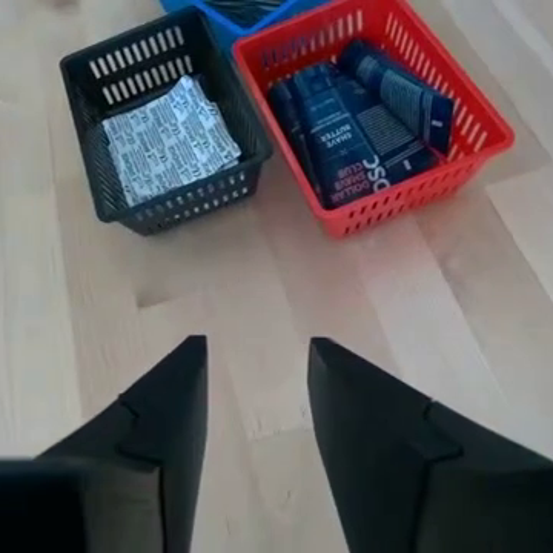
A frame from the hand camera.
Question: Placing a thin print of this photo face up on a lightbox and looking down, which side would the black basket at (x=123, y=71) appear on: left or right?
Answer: Left.

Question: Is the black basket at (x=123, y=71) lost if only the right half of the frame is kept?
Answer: Yes.

